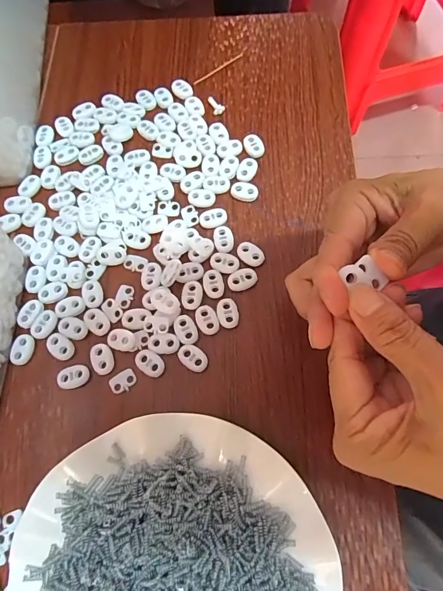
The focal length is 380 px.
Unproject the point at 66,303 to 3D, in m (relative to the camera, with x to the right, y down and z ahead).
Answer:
(-0.119, 0.006, 0.289)

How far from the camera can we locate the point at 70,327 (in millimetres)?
284

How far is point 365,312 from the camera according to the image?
0.586 ft

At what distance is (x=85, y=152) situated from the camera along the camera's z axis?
33.4 cm

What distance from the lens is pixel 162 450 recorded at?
24.1 cm

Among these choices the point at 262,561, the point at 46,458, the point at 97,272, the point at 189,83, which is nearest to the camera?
the point at 262,561

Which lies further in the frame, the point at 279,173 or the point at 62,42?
the point at 62,42

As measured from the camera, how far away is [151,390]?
0.269 metres

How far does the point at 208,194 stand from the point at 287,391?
0.169 meters

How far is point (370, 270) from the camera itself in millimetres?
189

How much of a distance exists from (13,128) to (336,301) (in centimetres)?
32.5

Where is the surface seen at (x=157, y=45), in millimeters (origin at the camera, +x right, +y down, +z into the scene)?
(-63, -248, 374)

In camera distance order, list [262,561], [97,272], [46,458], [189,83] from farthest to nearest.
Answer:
1. [189,83]
2. [97,272]
3. [46,458]
4. [262,561]

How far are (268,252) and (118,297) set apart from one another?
0.403ft

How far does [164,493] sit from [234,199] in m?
0.224

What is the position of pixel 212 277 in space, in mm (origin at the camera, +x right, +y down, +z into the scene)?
(-7, -14, 291)

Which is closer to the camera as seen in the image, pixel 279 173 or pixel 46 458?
pixel 46 458

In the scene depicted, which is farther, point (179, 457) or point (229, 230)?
point (229, 230)

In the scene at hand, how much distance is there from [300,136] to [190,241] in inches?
5.53

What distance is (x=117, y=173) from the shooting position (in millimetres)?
323

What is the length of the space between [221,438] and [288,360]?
0.073 metres

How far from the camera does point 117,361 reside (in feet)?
0.904

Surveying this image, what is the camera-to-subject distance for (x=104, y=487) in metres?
0.234
